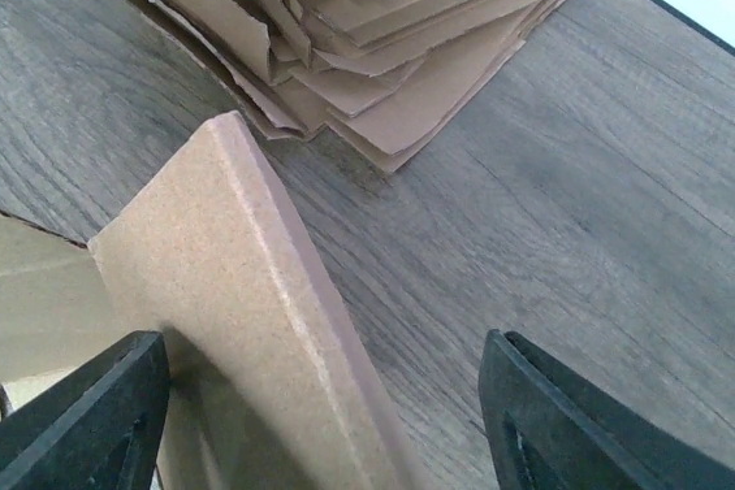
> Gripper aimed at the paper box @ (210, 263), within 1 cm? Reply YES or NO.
NO
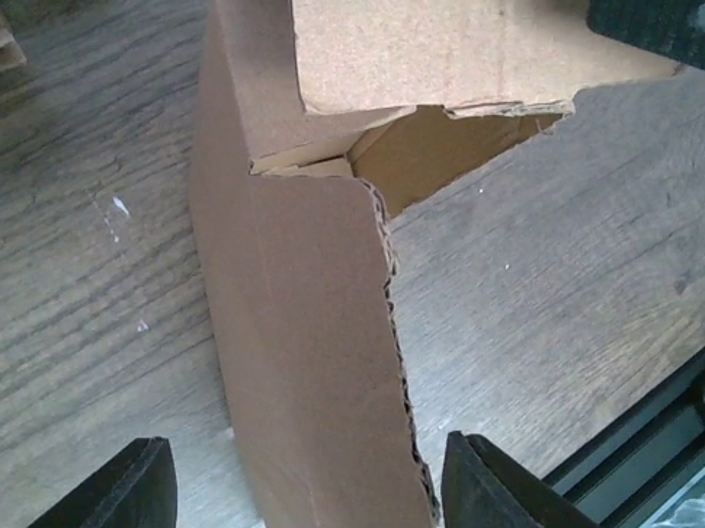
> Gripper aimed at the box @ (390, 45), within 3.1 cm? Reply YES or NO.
NO
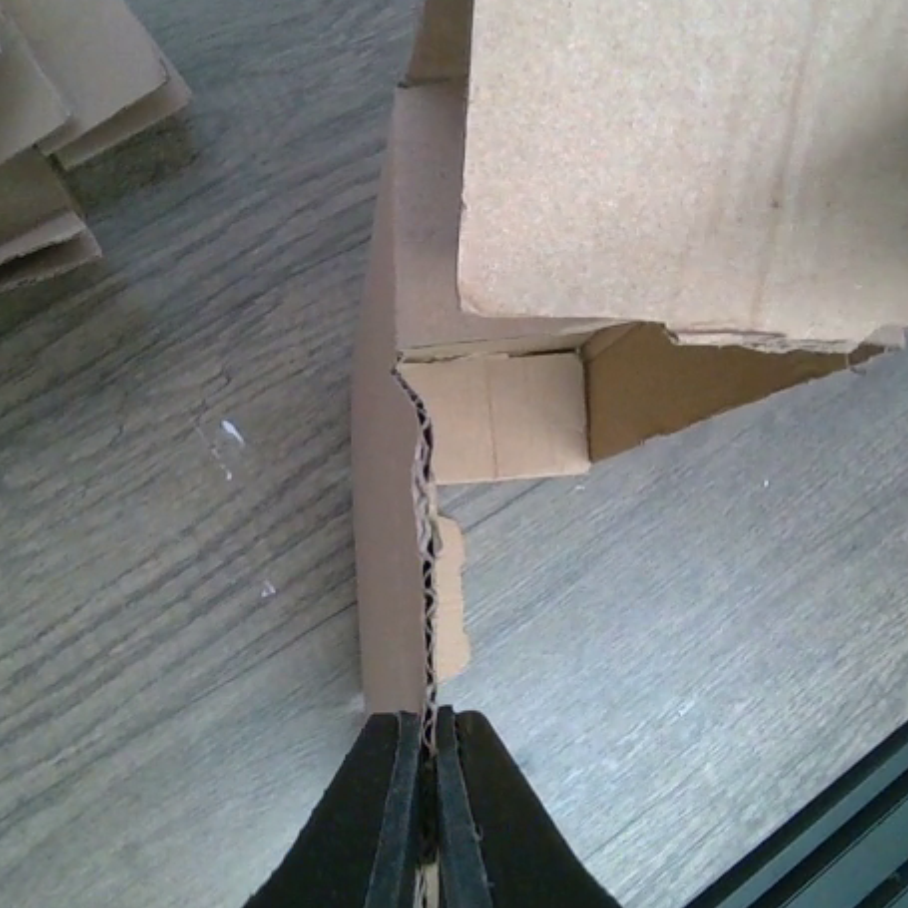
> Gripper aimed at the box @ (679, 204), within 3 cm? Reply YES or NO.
NO
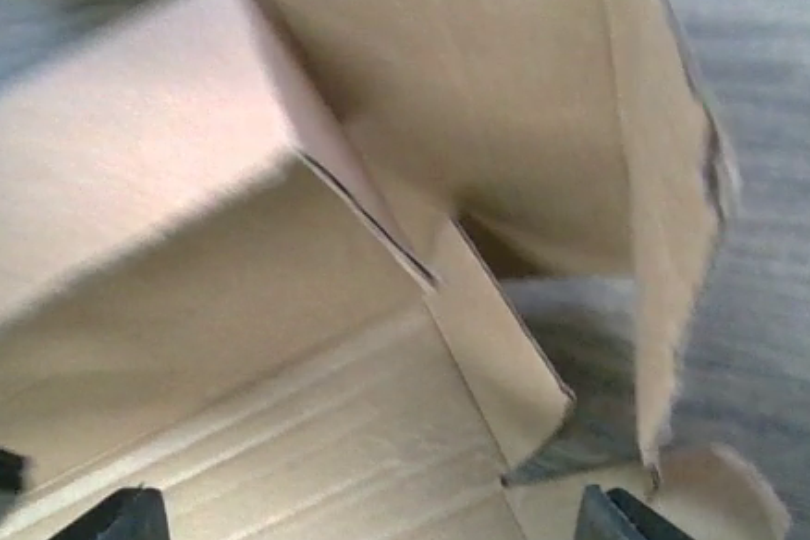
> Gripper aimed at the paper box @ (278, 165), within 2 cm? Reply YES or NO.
NO
